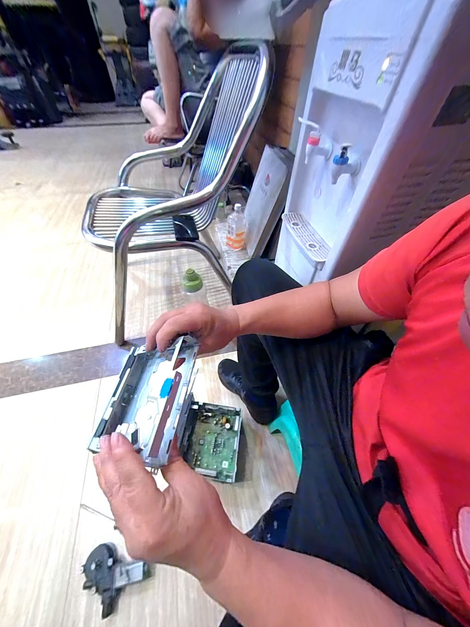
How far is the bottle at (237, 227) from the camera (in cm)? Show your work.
Endpoints: (237, 203), (234, 251)
Actual size: about 25.3 cm
Size in pixels = sqrt((237 - 234)^2 + (251 - 203)^2) = 48 px
Focal length: about 220 px
Depth = focal length * actual size / size in pixels = 220 * 25.3 / 48 = 116.0 cm
